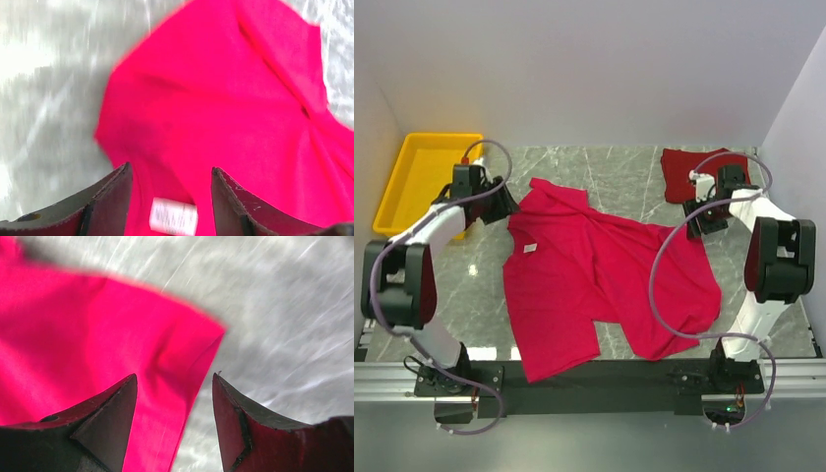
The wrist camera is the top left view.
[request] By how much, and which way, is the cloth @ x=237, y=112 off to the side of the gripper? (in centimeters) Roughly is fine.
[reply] Compared with the fingertips, the cloth @ x=237, y=112 sits off to the side by 6 centimeters right.
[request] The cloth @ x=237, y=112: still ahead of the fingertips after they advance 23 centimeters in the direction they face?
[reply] no
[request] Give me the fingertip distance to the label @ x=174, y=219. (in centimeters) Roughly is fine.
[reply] Straight-line range from the fingertips to the label @ x=174, y=219: 11 centimeters.
